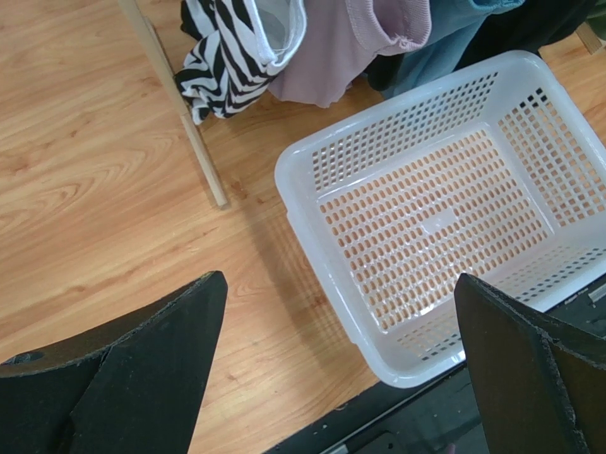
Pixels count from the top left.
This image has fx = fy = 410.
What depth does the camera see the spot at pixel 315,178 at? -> 47.6 cm
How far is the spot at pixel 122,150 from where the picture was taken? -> 52.5 cm
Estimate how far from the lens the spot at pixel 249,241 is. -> 50.3 cm
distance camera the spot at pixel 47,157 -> 52.0 cm
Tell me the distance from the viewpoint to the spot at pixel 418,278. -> 49.3 cm
